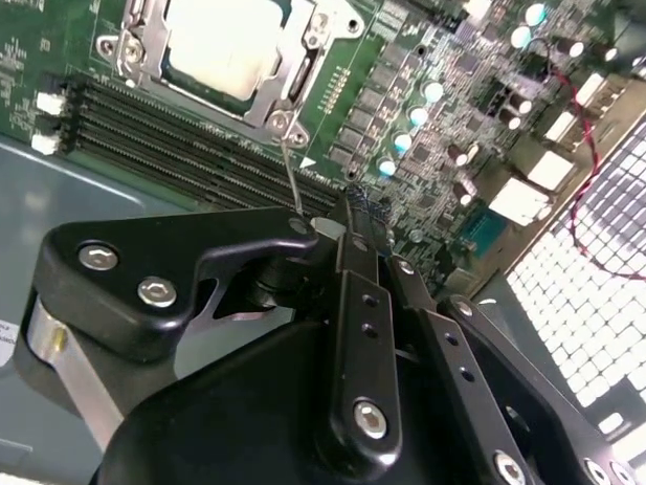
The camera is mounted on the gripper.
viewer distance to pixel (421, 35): 18 cm.
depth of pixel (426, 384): 8 cm.
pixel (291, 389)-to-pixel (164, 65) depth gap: 11 cm.
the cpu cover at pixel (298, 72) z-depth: 18 cm.
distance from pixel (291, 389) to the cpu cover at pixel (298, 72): 15 cm.
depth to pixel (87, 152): 21 cm.
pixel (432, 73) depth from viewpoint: 19 cm.
